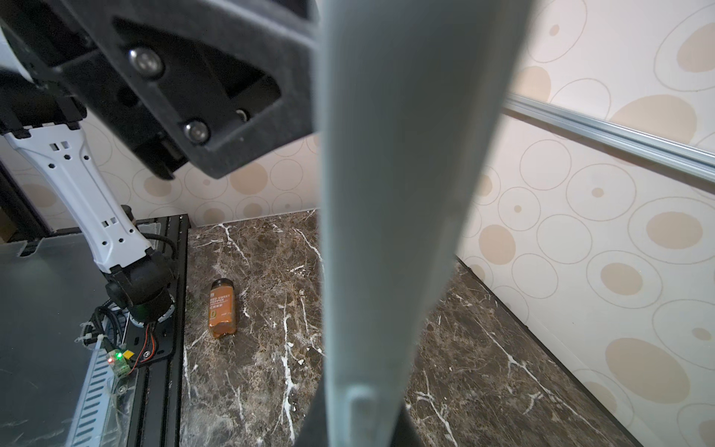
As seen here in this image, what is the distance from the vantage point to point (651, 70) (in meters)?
0.405

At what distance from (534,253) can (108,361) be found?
868 millimetres

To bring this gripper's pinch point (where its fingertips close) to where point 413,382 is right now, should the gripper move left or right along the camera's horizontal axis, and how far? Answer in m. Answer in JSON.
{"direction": "right", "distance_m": 0.106}

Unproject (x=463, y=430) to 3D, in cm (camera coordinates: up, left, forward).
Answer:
(-33.5, -18.1, 42.6)

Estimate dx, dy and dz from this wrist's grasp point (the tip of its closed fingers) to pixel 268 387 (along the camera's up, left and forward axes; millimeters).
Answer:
(-217, 152, 335)

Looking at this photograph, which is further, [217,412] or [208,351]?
[208,351]

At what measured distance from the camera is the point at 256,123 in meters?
0.066

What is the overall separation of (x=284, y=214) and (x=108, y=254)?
460 millimetres

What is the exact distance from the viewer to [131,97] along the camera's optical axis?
8.7 cm

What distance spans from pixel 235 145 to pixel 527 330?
0.755m

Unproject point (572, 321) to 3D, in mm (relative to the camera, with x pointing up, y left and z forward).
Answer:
(-208, -478, 555)

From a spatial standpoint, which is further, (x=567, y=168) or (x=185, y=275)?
(x=185, y=275)

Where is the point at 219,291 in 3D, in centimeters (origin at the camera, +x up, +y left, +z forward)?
(-13.3, 28.0, 50.7)

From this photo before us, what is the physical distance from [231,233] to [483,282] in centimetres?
74.1

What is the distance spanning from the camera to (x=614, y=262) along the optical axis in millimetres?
481

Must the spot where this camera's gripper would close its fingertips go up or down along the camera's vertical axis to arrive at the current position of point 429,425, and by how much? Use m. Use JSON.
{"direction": "down", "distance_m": 0.274}

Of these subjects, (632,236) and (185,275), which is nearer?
(632,236)

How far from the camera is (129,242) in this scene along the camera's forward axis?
1.254ft

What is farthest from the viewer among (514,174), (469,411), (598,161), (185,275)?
(514,174)

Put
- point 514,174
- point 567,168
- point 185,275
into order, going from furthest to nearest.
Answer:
1. point 514,174
2. point 185,275
3. point 567,168

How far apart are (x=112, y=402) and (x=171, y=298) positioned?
0.153 m

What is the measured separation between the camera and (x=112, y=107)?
3.37 inches

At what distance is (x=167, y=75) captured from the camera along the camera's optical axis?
73mm

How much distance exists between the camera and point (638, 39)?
0.412m

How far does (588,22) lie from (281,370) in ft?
2.703

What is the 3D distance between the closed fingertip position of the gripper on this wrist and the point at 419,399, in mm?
451

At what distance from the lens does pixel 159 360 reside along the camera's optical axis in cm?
43.2
